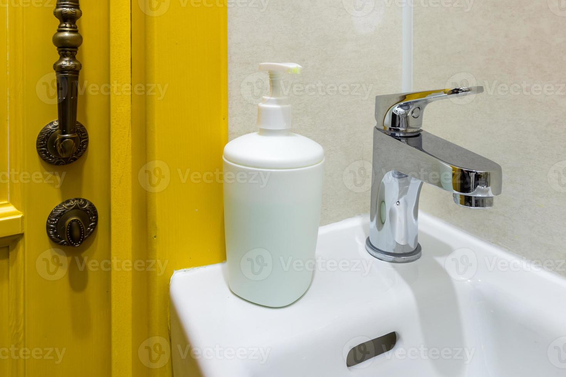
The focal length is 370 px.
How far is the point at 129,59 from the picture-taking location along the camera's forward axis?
40 centimetres

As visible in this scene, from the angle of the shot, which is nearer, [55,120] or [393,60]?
[55,120]

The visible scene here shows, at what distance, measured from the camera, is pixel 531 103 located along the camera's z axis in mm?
418

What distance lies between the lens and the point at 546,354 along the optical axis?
375 millimetres

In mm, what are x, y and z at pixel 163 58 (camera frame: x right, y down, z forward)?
(-127, -137, 388)

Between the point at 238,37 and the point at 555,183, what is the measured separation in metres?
0.39

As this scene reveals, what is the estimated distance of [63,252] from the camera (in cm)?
43

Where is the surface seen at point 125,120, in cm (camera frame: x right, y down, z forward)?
(-18, -8, 41)

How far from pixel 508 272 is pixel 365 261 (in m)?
0.17

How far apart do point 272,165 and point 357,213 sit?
264 millimetres

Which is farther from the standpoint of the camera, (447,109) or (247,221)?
(447,109)

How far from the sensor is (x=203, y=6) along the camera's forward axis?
40cm

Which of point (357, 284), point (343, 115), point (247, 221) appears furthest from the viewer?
point (343, 115)

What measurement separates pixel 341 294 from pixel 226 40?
1.03ft

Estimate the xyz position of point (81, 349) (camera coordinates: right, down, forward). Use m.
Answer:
(-0.25, 0.20, 0.45)

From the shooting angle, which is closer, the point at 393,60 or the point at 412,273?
the point at 412,273

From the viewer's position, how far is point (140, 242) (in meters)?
0.42

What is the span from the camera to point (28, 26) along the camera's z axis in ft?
1.25

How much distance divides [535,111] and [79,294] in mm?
574

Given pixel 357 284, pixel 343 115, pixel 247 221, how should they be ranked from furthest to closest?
pixel 343 115 → pixel 357 284 → pixel 247 221

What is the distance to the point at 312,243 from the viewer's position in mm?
387

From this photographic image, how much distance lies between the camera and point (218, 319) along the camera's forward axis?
36 centimetres

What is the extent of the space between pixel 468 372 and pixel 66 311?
478 mm
